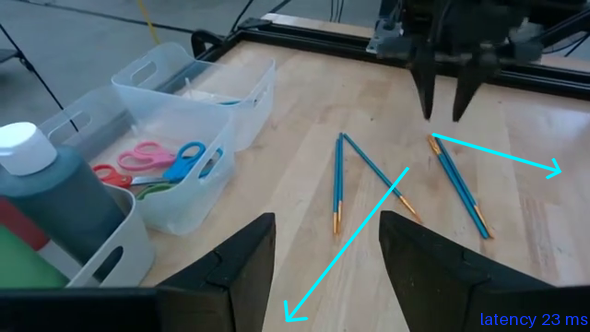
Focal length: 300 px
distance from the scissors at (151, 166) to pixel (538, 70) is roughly 684 millimetres
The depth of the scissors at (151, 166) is 377 millimetres.
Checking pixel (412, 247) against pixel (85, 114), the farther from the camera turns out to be pixel (85, 114).
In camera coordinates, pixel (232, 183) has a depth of 375 millimetres.
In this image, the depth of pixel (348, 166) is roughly 397 millimetres.
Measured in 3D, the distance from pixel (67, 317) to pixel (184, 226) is 296 millimetres.
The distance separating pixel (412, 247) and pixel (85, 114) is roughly 426 millimetres.
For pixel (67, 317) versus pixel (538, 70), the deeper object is pixel (538, 70).
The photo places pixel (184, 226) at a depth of 314 millimetres.
